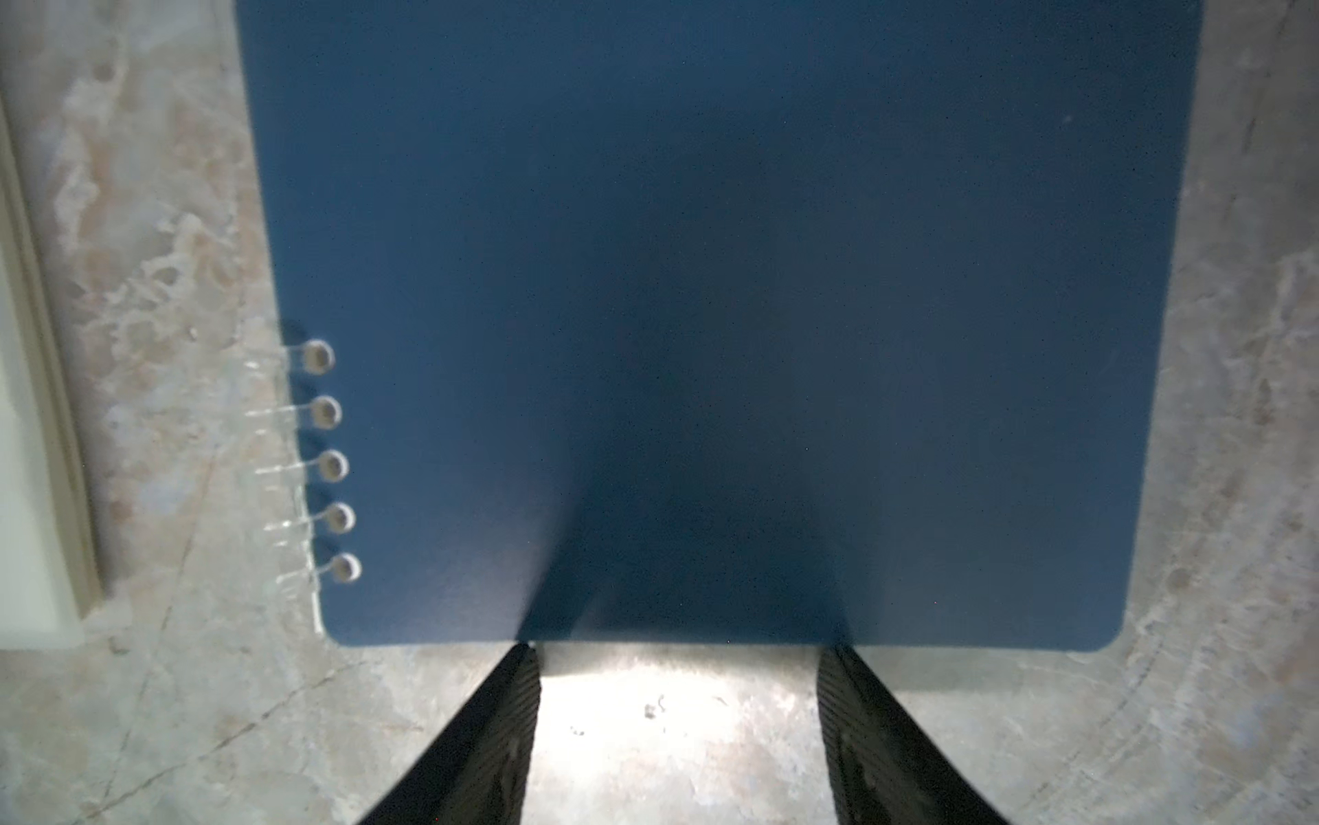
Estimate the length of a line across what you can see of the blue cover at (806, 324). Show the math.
Actual size ≈ 16.4 cm
Endpoints: (286, 324), (1159, 324)
Size in the image = 1159 − 286 = 873 px
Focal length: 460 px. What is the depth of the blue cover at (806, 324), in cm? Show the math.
Distance = focal length × actual size ÷ size in the image = 460 × 16.4 ÷ 873 = 8.6 cm
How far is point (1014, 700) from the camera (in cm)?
10.0
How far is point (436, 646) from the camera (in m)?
0.10
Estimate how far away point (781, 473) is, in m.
0.09
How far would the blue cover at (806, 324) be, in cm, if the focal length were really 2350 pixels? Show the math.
Distance = focal length × actual size ÷ size in the image = 2350 × 16.4 ÷ 873 = 44.1 cm
